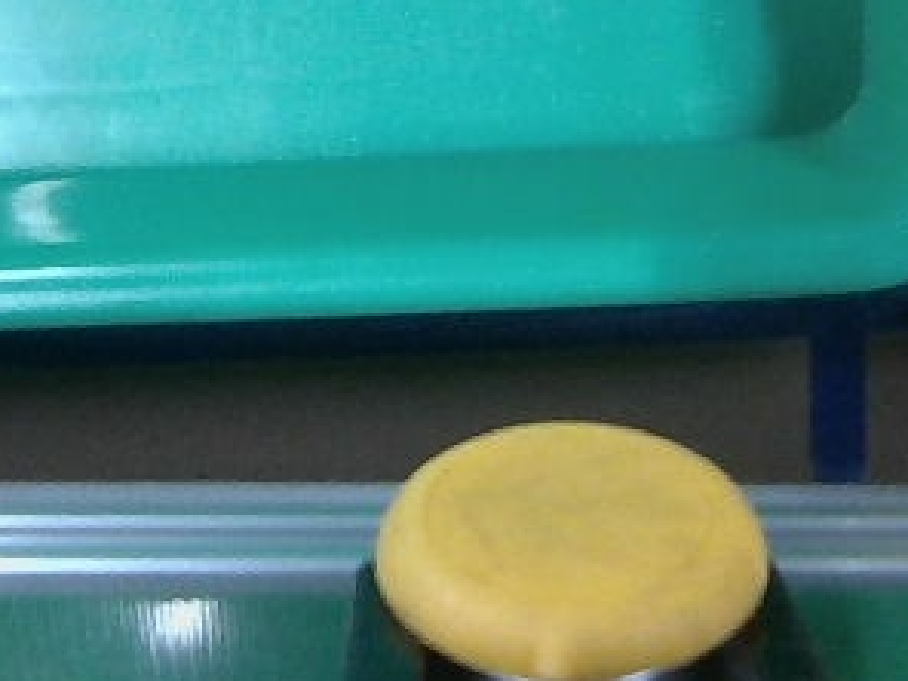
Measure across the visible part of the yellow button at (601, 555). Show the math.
True size ~ 3.8 cm
Opposite edges: (378, 555), (765, 555)
Size in pixels = 765 - 378 = 387 px
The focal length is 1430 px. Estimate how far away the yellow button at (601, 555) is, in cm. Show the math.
Distance = focal length * true size / size in pixels = 1430 * 3.8 / 387 = 14.0 cm
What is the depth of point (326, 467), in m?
0.258
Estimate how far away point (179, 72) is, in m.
0.244
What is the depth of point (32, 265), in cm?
22.8
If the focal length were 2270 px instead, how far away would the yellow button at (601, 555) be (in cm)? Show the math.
Distance = focal length * true size / size in pixels = 2270 * 3.8 / 387 = 22.3 cm
